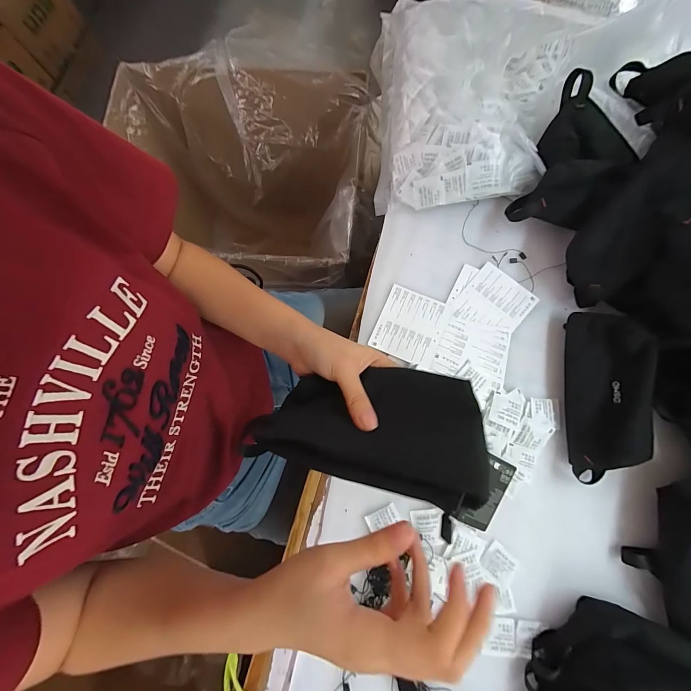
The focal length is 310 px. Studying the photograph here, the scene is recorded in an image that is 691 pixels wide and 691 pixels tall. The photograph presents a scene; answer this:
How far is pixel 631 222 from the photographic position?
38.5cm

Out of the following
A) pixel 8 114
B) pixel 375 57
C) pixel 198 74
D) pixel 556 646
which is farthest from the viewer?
pixel 375 57

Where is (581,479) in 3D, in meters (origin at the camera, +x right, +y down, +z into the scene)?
(0.299, 0.170, 0.393)

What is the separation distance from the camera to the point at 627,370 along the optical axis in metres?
0.381

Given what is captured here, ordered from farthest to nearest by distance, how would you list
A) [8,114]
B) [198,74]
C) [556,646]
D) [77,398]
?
[198,74] > [556,646] > [77,398] > [8,114]

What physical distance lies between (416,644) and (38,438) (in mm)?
252

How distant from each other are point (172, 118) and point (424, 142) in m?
0.746

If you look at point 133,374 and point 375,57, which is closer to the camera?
point 133,374

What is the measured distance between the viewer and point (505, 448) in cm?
40.6

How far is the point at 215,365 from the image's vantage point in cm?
34.4

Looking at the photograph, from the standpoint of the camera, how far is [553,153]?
0.442 meters

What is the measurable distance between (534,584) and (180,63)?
1204mm

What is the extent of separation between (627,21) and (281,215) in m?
0.929

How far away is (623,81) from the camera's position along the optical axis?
0.481 metres

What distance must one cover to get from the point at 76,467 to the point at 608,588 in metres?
0.567

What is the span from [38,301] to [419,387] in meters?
0.255

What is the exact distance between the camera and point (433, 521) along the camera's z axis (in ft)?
1.287

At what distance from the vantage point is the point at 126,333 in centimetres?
23.2

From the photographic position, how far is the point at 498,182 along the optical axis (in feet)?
1.489

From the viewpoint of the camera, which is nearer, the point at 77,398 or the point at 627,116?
the point at 77,398

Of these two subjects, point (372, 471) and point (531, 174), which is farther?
point (531, 174)

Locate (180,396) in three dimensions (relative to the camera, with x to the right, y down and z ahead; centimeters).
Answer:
(-15.4, 4.8, 29.5)

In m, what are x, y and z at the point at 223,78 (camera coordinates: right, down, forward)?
(-0.296, -0.646, 0.769)
